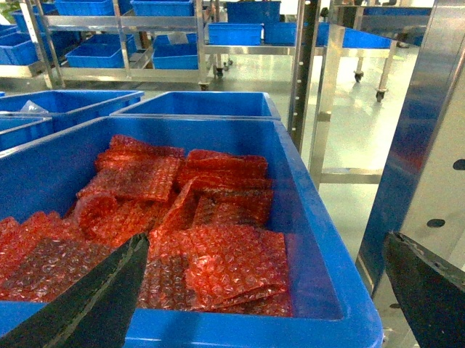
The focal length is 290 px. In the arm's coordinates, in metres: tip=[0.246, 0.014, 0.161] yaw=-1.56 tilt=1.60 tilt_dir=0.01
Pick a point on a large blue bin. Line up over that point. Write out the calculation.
Large blue bin: pixel (335, 312)
Where the gripper would land: (256, 327)
Error right in the picture ≈ 0.039 m
Error up in the picture ≈ 0.014 m
Picture right, in the arm's axes = (cos(yaw), sin(yaw)) = (cos(-1.56), sin(-1.56)) = (0.011, -1.000)
Picture up, in the arm's axes = (-sin(yaw), cos(yaw)) = (1.000, 0.011)
Move = error right · picture right + error up · picture up = 0.039 · (0.011, -1.000) + 0.014 · (1.000, 0.011) = (0.014, -0.039) m
Goal = tip + move = (0.246, 0.014) + (0.014, -0.039) = (0.260, -0.025) m
Length of the move = √(0.014² + (-0.039)²) = 0.041 m
Lined up to begin with (within 0.02 m)? 0.041 ≥ 0.02, so no
